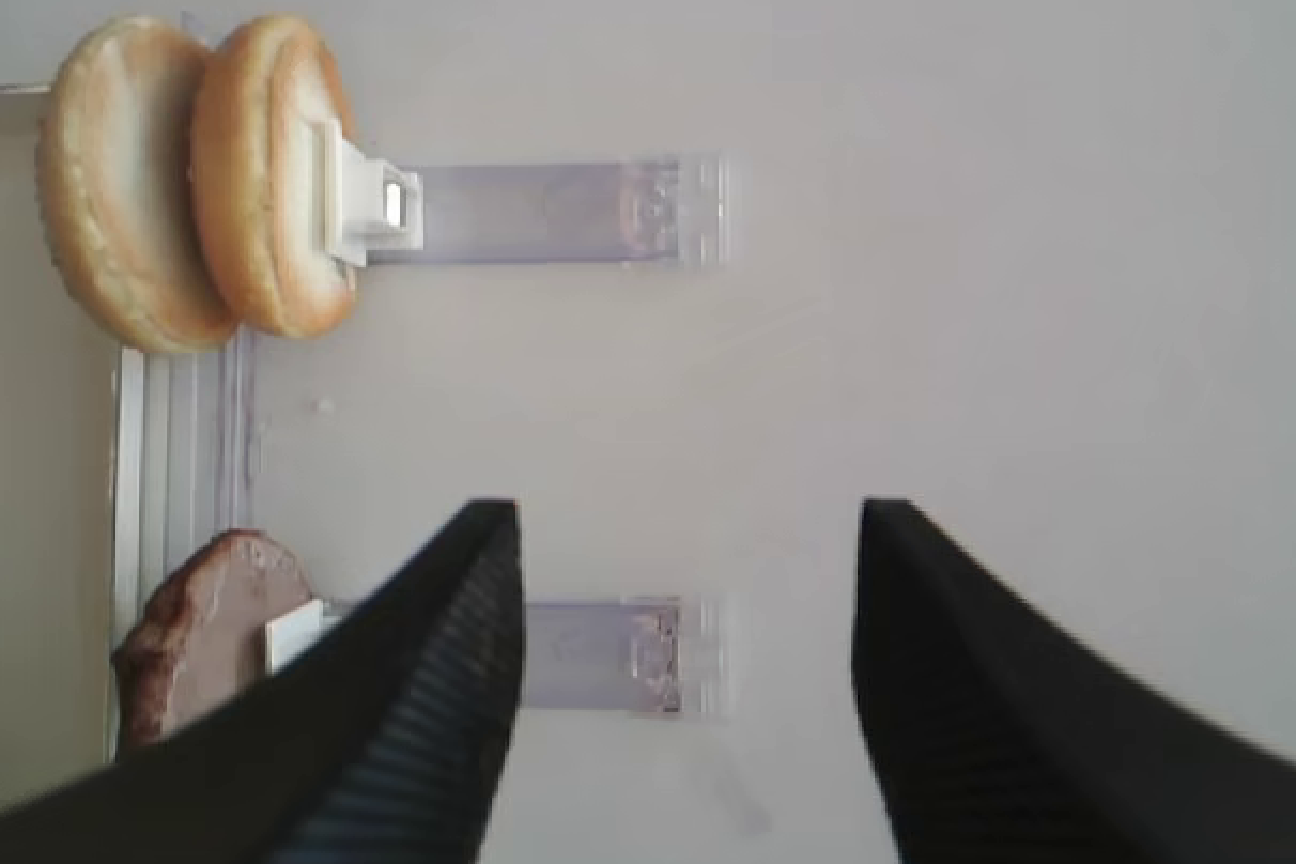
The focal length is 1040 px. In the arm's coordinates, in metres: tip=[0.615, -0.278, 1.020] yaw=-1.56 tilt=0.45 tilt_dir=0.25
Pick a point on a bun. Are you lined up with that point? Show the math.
Bun: at (272, 86)
Spot straight below the gripper: (759, 473)
Offset right in the image: about -0.123 m
Offset up in the image: about 0.102 m
Image right, in the arm's axes = (cos(yaw), sin(yaw)) = (cos(-1.56), sin(-1.56)) = (0.011, -1.000)
Image up, in the arm's axes = (-sin(yaw), cos(yaw)) = (1.000, 0.011)
Move = offset right * image right + offset up * image up = -0.123 * (0.011, -1.000) + 0.102 * (1.000, 0.011) = (0.101, 0.124) m
Goal = tip + move = (0.615, -0.278) + (0.101, 0.124) = (0.716, -0.154) m
Length of the move = sqrt(0.101^2 + 0.124^2) = 0.160 m
Lined up (within 0.02 m)? 0.160 >= 0.02, so no
